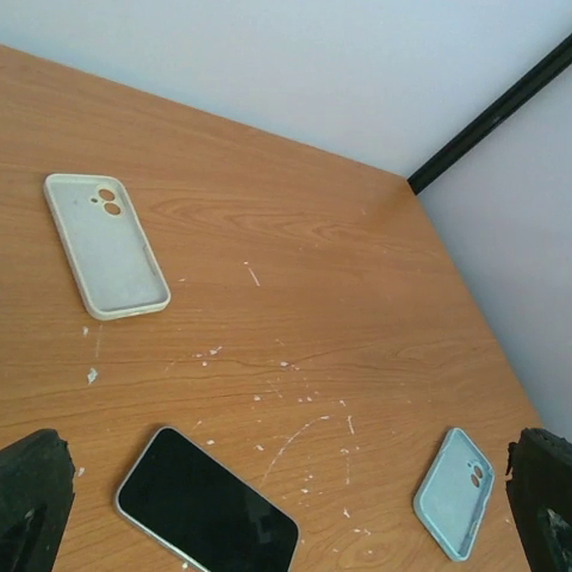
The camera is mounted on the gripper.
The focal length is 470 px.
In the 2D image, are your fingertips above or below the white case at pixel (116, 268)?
below
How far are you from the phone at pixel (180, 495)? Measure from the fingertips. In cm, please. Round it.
around 28 cm
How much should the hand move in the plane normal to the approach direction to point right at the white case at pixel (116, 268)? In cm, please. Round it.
15 cm to the left / 9 cm down
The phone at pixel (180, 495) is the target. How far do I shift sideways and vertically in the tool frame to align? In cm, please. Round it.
8 cm to the left / 21 cm down
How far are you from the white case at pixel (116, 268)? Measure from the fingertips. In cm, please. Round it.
around 36 cm
